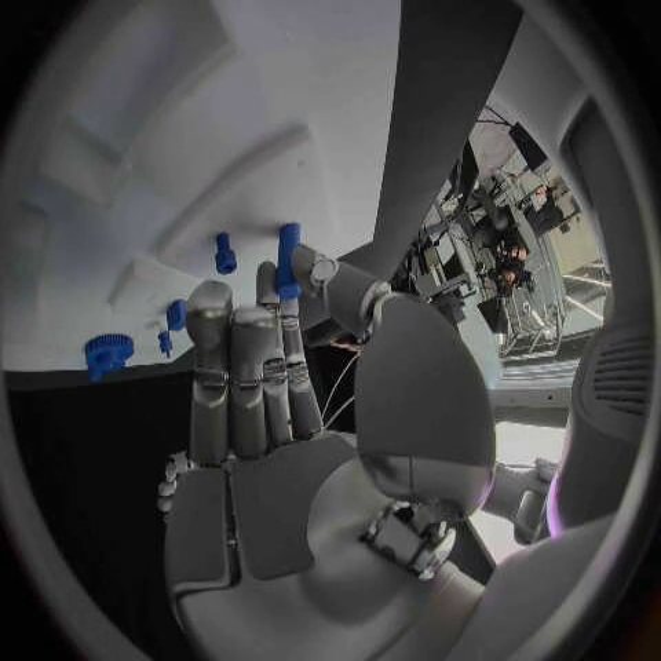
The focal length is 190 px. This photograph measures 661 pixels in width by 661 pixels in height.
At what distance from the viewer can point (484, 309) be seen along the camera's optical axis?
6.797 ft

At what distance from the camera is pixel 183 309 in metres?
0.13

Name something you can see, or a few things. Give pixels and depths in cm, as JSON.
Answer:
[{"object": "blue peg", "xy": [285, 260], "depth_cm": 11.6}]

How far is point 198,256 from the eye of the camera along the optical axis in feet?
0.36

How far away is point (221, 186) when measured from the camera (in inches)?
2.98

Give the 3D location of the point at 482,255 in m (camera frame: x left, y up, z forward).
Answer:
(-2.123, 0.806, 1.893)

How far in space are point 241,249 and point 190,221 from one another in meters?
0.05

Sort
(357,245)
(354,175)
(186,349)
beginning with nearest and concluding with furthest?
(354,175) → (357,245) → (186,349)

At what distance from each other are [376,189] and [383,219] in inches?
2.42

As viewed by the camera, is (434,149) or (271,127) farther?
(434,149)

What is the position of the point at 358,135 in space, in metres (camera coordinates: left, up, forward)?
(-0.019, 0.090, 0.083)

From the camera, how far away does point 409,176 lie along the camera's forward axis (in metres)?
0.14

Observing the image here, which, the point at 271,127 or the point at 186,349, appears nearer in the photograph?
the point at 271,127

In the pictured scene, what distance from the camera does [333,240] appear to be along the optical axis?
0.607ft

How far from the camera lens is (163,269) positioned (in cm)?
10.0

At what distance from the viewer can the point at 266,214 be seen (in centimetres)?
10.7

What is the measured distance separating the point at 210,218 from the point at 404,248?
30.5 centimetres

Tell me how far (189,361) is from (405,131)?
1.616 feet
